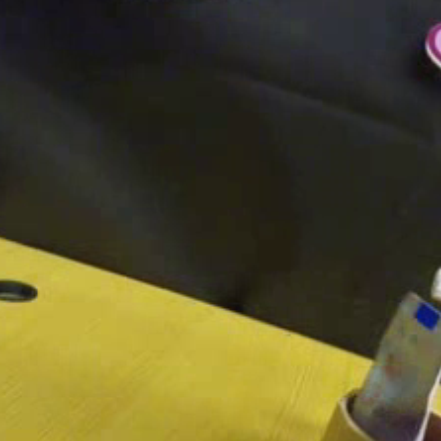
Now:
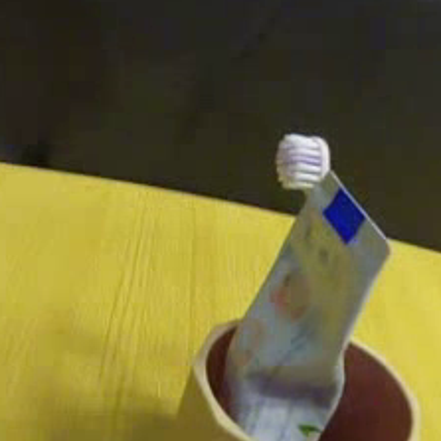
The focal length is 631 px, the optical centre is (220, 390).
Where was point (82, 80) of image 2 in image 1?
[276, 246]
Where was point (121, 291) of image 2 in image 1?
[284, 399]
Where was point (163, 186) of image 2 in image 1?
[325, 337]
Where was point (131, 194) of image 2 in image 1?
[300, 339]
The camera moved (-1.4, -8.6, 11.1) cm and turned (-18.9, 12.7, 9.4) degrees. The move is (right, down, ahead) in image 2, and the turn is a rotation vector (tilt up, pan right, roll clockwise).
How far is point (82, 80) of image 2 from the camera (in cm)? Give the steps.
In image 1: (276, 246)
Lens distortion: too large to triangulate
Depth ≈ 36.8 cm
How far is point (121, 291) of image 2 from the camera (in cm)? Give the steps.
In image 1: (284, 399)
Lens distortion: too large to triangulate
Depth ≈ 35.1 cm
